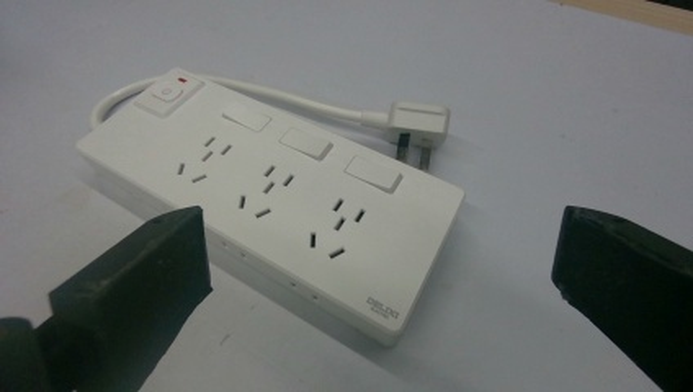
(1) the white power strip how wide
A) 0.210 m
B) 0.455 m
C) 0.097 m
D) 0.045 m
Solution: C) 0.097 m
